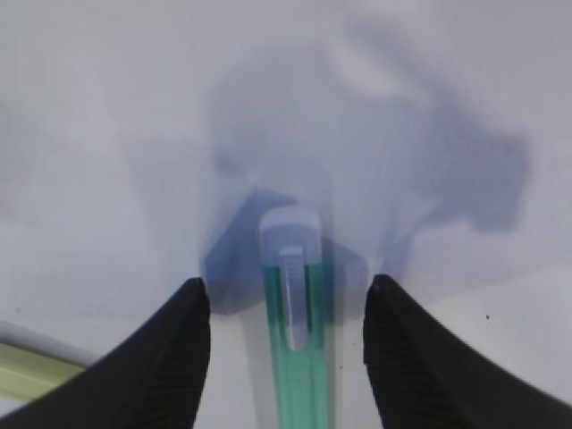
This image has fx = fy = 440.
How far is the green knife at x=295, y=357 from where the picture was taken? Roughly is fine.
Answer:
approx. 5 in
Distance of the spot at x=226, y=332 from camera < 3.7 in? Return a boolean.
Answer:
false
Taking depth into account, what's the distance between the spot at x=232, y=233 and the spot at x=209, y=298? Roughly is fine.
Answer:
approx. 1 in
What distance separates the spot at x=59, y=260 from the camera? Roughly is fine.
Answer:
approx. 5 in
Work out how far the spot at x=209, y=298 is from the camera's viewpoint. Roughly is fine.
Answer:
approx. 5 in
